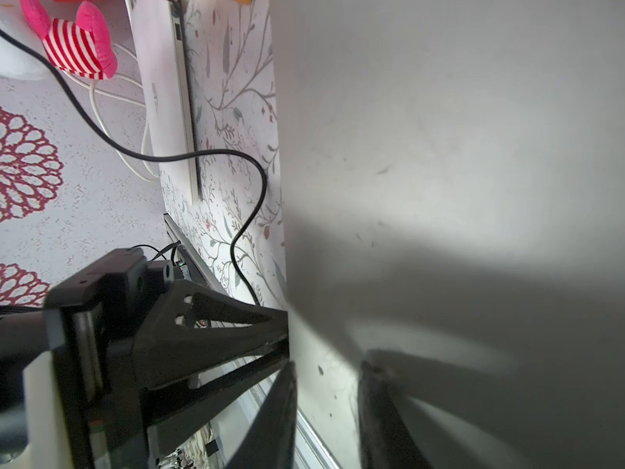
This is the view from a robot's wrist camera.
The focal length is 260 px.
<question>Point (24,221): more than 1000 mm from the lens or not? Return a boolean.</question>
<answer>False</answer>
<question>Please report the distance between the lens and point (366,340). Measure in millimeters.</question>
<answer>Its depth is about 97 mm.</answer>
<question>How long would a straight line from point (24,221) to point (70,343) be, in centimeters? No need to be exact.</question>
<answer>That's roughly 70 cm.</answer>
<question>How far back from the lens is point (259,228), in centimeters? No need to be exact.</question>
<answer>Looks like 19 cm.</answer>
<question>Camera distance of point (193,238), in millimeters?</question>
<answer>That's 427 mm.</answer>
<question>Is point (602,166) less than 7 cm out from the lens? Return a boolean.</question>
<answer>True</answer>
